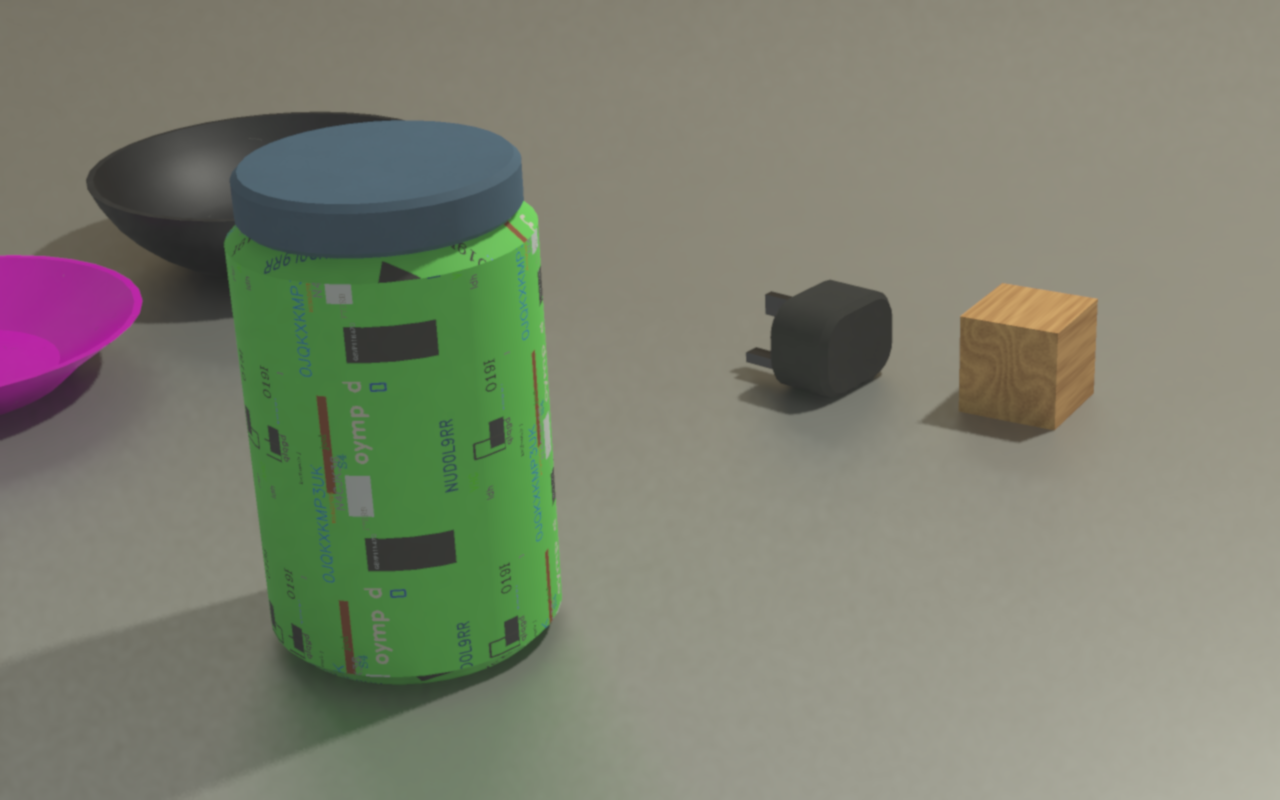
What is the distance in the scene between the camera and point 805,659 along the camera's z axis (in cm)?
63.2

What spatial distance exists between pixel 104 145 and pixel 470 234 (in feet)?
1.980

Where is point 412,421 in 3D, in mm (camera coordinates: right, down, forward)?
(-60, 6, 591)

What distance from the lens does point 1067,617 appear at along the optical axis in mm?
647

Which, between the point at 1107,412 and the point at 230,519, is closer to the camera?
the point at 230,519

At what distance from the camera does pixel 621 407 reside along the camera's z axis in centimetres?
80.1

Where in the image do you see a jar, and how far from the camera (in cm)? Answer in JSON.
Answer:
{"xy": [396, 397], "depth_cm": 58.7}

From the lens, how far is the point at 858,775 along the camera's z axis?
576mm

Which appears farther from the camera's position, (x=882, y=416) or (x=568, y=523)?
(x=882, y=416)

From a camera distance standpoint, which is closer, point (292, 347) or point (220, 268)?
point (292, 347)

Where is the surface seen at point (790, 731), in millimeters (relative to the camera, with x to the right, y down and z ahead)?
(40, 89, 597)

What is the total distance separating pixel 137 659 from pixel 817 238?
40.9 centimetres

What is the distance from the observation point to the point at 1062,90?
1153 mm

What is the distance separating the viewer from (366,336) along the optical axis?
0.580 metres

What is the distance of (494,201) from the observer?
58.8cm

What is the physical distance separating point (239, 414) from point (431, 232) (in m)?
0.256

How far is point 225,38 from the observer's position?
133.2 cm

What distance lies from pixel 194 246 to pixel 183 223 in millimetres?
13

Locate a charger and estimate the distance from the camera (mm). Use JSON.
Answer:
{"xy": [827, 337], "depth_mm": 784}
